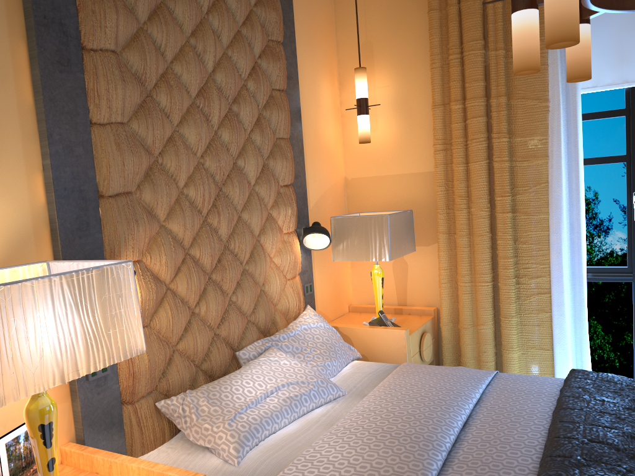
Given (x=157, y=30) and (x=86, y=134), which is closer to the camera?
(x=86, y=134)

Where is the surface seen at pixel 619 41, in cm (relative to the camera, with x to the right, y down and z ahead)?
(194, -133, 353)

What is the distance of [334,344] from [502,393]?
99cm

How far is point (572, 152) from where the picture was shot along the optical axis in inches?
136

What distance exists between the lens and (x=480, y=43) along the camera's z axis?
3.53 meters

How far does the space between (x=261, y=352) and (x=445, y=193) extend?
5.61ft

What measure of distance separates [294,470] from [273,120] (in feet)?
6.67

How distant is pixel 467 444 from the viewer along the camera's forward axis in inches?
86.7

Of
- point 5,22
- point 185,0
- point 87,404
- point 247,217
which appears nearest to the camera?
point 5,22

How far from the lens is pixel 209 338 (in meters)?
2.76

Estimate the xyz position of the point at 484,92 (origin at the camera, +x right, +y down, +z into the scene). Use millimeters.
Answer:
(1085, -1020, 3571)

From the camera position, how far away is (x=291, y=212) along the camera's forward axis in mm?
3426

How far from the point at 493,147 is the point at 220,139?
180 centimetres

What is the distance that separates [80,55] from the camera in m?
2.17

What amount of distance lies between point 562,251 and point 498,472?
1933mm

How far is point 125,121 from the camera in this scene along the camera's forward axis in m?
2.33

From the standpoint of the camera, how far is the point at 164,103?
2.52m

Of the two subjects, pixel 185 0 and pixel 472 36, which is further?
pixel 472 36

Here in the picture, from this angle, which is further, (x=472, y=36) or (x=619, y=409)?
(x=472, y=36)

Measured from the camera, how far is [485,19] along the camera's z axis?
356cm

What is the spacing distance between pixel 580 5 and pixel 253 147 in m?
1.75

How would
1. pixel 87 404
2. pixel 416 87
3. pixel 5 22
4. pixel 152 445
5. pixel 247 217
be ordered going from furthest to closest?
pixel 416 87 → pixel 247 217 → pixel 152 445 → pixel 87 404 → pixel 5 22

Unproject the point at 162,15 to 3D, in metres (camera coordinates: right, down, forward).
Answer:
(-0.71, -1.07, 2.51)
